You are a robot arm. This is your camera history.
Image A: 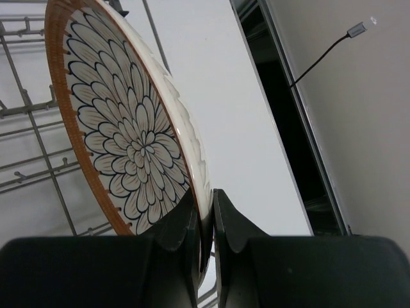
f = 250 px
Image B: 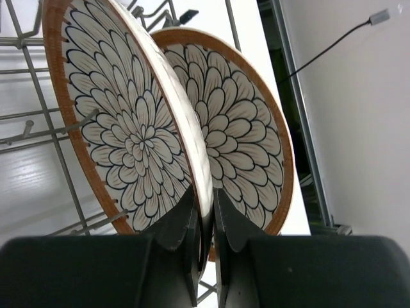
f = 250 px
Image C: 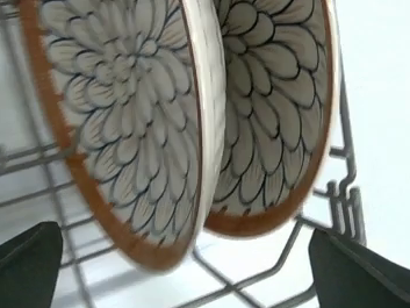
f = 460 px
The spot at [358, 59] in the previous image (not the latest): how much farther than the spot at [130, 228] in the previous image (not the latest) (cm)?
37.8
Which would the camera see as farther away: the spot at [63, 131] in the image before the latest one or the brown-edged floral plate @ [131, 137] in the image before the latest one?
spot at [63, 131] in the image before the latest one
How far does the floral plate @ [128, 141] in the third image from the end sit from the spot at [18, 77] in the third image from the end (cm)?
24.7
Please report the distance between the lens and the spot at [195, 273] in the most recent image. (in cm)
39.4
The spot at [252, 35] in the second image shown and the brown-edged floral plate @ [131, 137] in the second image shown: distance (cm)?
40.4
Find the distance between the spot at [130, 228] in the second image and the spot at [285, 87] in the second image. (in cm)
64.8
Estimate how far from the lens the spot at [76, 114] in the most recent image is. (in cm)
29.0
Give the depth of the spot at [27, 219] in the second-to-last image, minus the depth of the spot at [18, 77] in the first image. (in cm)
-9.3
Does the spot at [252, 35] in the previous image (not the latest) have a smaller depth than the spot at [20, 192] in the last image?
No.
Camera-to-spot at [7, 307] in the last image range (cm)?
10.4
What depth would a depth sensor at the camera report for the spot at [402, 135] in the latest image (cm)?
47.2
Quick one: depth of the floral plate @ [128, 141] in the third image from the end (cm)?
21.5
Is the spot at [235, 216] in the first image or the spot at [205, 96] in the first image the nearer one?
spot at [235, 216] in the first image
